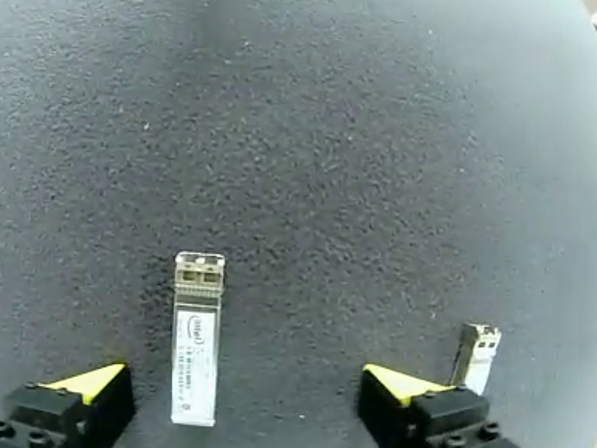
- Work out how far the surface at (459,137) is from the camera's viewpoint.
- 12.6 cm
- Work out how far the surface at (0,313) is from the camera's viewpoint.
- 7.8 cm
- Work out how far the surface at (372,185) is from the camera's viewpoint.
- 11.3 cm
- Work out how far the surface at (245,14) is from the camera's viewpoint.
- 11.2 cm
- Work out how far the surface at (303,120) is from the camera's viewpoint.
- 11.1 cm
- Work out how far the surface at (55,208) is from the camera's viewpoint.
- 8.8 cm
